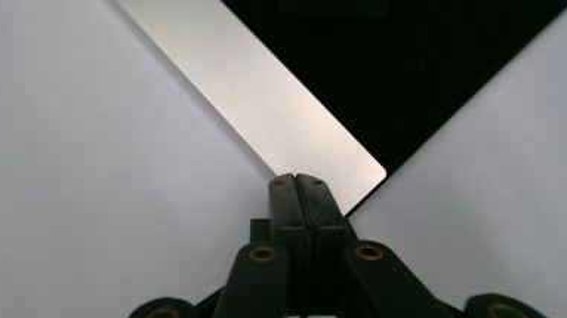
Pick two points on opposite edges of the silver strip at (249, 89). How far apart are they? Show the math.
Actual span: about 3.8 cm
Opposite edges: (223, 115), (279, 62)
Span in pixels = sqrt((279 - 223)^2 + (115 - 62)^2) = 77 px
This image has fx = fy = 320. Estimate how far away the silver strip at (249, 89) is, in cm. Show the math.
Distance = focal length * actual span / span in pixels = 320 * 3.8 / 77 = 15.8 cm
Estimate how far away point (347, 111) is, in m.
0.155
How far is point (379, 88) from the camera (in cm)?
15.5
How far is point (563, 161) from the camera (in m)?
0.153
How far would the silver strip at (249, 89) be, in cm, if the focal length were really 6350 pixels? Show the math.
Distance = focal length * actual span / span in pixels = 6350 * 3.8 / 77 = 313.4 cm
